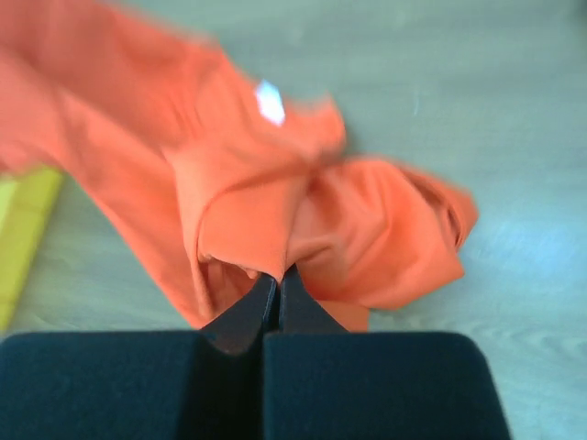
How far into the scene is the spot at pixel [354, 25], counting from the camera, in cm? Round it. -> 36
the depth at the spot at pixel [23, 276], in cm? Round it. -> 47
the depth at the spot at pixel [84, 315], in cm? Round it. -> 43
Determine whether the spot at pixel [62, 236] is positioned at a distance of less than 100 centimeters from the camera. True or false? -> True.
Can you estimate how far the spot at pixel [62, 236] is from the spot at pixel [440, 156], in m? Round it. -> 0.46
